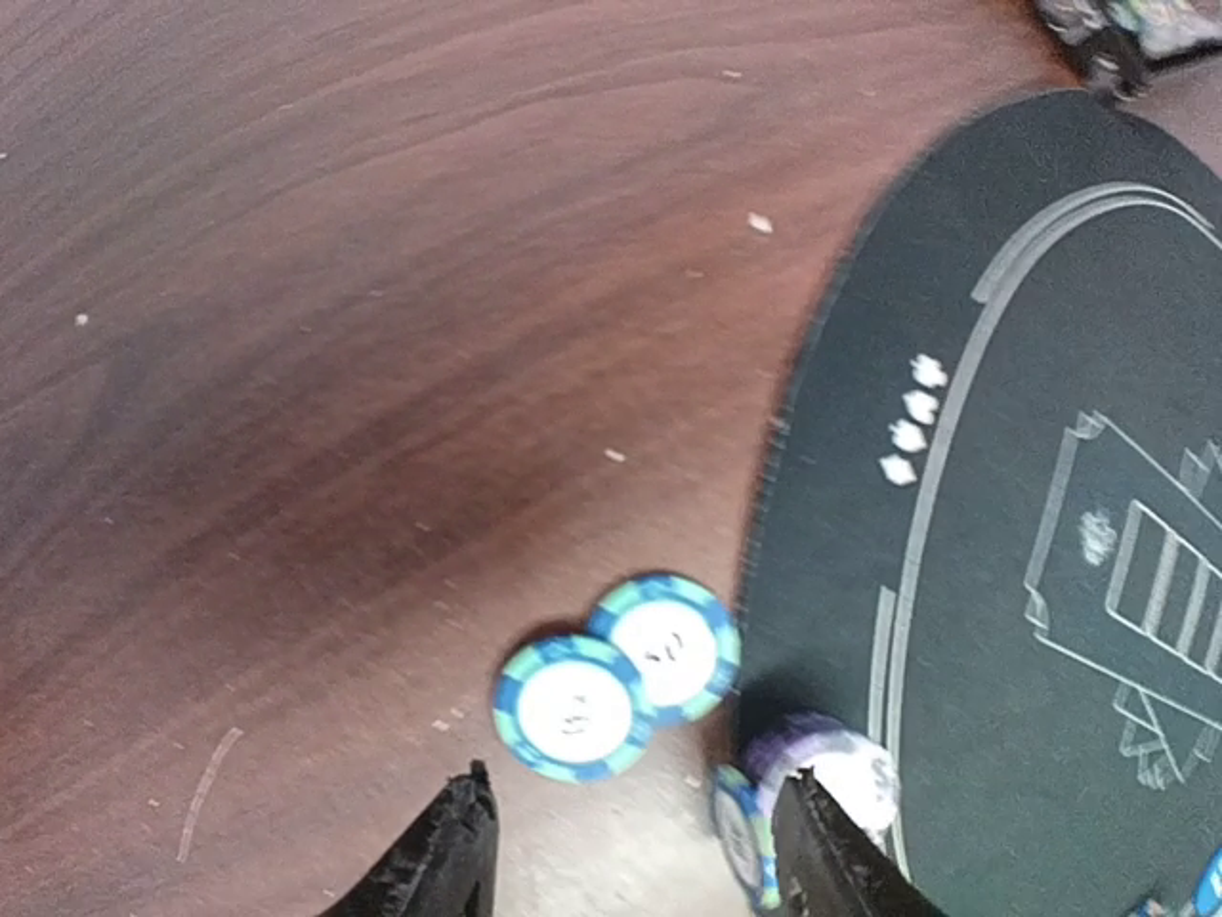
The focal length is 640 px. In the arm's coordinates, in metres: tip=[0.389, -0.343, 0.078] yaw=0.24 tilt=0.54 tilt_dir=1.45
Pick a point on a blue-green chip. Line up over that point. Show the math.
Blue-green chip: pixel (575, 711)
Where the gripper would land: (588, 704)
Gap right in the image ≈ -0.004 m
Gap up in the image ≈ -0.002 m
Image right, in the arm's axes = (cos(yaw), sin(yaw)) = (cos(0.24), sin(0.24)) = (0.971, 0.238)
Image up, in the arm's axes = (-sin(yaw), cos(yaw)) = (-0.238, 0.971)
Move = gap right × image right + gap up × image up = -0.004 × (0.971, 0.238) + (-0.002) × (-0.238, 0.971) = (-0.003, -0.003) m
Goal = tip + move = (0.389, -0.343) + (-0.003, -0.003) = (0.386, -0.346) m
Distance to move = √((-0.003)² + (-0.003)²) = 0.004 m
Lined up before moving (within 0.02 m)? 0.004 < 0.02, so yes
